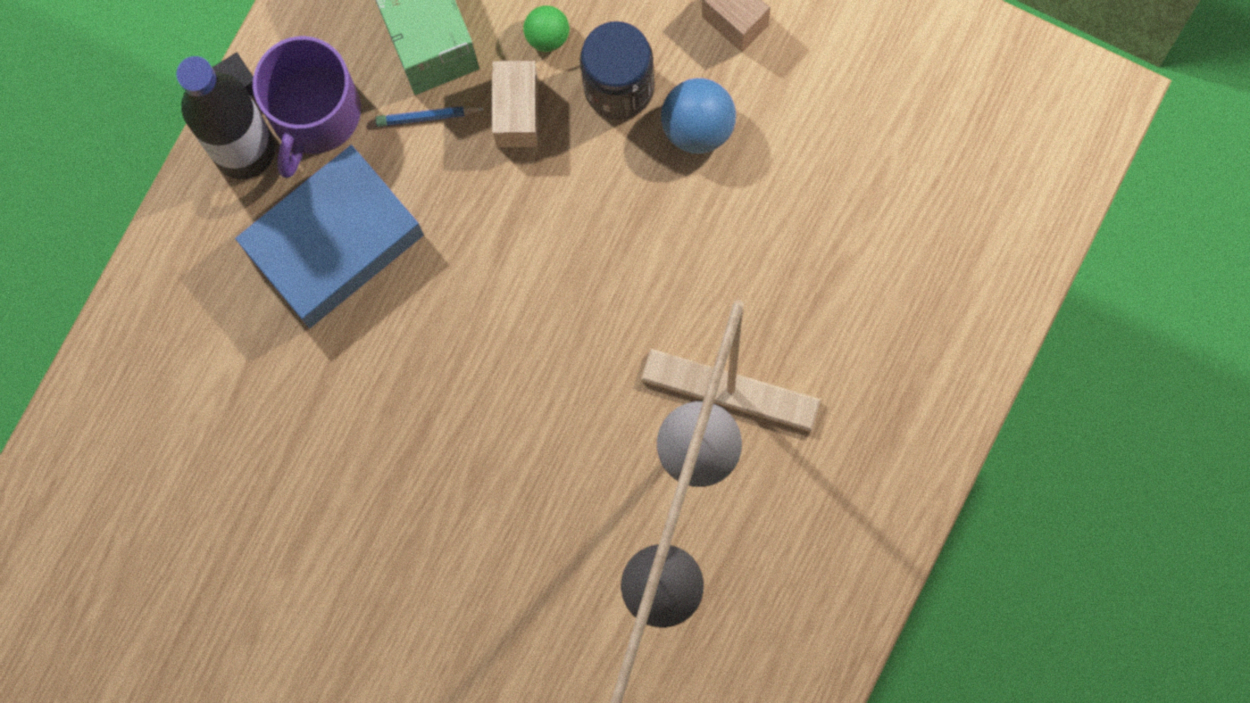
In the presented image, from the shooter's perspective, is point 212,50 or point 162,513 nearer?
point 162,513

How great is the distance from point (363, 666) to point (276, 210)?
41.6 centimetres

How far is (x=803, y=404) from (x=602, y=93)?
0.331 metres

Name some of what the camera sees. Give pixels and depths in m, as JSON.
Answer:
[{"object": "ball", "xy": [712, 450], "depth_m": 1.905}, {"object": "jar", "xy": [617, 70], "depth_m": 2.199}]

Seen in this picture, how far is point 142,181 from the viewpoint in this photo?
3.141 m

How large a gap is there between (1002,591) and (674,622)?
3.715 feet

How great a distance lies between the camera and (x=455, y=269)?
7.458 feet

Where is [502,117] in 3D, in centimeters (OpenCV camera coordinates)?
(-11.1, -21.2, 224.7)

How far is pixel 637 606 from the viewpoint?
1959 millimetres

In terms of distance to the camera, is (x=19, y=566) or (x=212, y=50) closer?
(x=19, y=566)

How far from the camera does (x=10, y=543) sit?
2236 mm

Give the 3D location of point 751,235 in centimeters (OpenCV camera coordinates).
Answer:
(11.5, -10.6, 227.2)

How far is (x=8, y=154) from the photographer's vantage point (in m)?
3.152

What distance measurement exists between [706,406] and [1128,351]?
1.329 m

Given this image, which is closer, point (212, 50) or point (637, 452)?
point (637, 452)

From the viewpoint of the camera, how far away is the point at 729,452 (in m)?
1.913

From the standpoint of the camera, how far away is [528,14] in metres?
2.287

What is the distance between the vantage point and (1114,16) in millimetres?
3049
